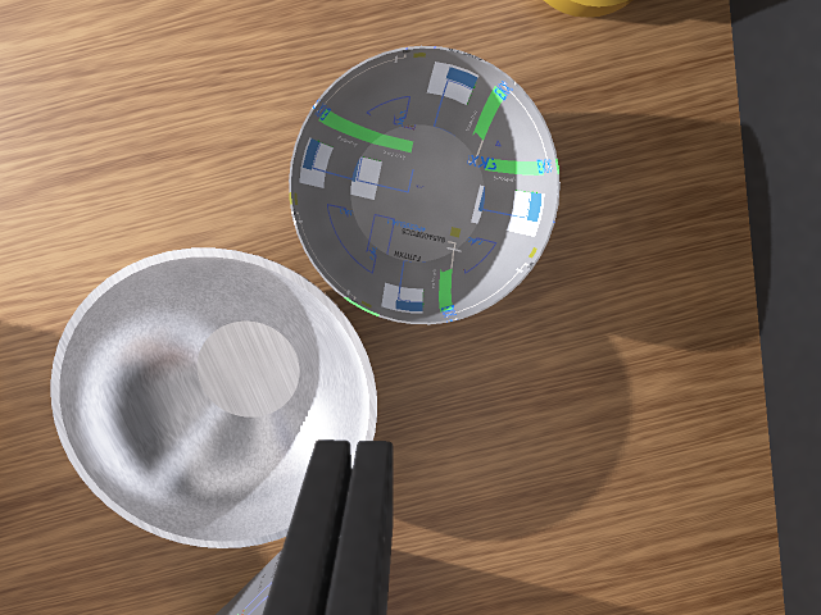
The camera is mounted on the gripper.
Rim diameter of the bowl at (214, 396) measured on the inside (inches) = 6.6
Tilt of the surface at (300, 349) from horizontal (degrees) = 35
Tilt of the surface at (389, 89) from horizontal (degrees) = 67
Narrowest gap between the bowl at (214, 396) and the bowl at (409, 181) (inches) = 0.3
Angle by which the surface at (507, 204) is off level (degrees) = 58
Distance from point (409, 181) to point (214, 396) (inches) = 7.7
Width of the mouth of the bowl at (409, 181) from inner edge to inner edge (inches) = 5.3
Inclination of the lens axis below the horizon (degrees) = 78
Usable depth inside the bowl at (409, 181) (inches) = 2.6
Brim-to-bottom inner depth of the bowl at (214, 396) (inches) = 2.5
